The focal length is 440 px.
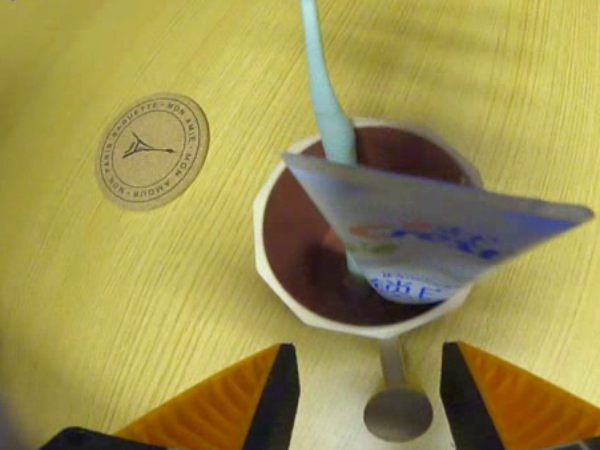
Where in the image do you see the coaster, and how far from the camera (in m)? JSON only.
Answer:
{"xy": [150, 148], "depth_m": 0.281}

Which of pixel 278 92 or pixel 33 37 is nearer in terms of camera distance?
pixel 278 92

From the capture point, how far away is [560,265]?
197 mm

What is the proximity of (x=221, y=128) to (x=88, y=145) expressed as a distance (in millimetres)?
116

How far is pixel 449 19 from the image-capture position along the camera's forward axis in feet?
0.848

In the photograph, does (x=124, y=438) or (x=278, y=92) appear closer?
(x=124, y=438)

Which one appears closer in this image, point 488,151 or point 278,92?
point 488,151

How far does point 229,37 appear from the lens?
0.298 metres

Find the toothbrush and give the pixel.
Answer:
[315, 35]

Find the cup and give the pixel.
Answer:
[278, 254]

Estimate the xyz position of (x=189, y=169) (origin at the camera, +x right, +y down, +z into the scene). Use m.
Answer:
(-0.072, -0.038, 0.268)

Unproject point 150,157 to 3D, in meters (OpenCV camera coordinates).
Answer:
(-0.103, -0.049, 0.278)

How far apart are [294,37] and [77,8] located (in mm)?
285

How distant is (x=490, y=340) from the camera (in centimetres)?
19.7

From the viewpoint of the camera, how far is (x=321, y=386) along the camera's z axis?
0.210 meters

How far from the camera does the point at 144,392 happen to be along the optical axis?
23.1 centimetres

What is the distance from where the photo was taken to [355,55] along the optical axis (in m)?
0.267

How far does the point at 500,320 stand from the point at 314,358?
9.8 cm

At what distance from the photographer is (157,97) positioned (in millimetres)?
294

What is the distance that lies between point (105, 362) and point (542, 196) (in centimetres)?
28.6
